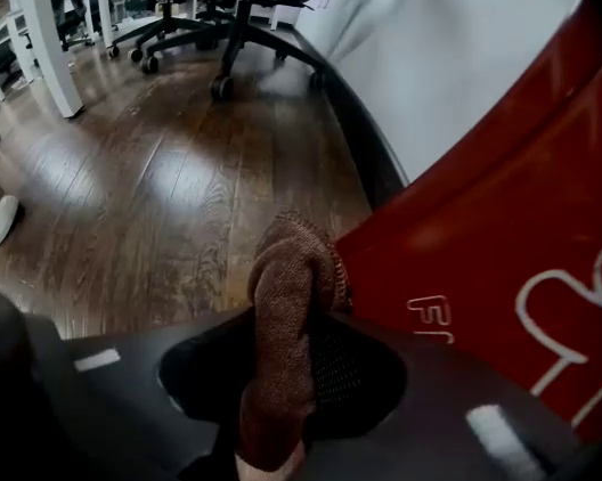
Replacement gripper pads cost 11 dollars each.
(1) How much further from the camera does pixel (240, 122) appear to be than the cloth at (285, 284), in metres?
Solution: It's 0.198 metres farther away.
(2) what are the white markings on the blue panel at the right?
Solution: panel's red, not blue; white lettering and lines
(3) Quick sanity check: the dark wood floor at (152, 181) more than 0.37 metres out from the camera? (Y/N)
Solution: N
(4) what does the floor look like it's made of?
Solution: It looks like wood planks.
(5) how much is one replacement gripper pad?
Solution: Each pad costs 11 dollars.
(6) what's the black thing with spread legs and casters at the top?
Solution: office chair base
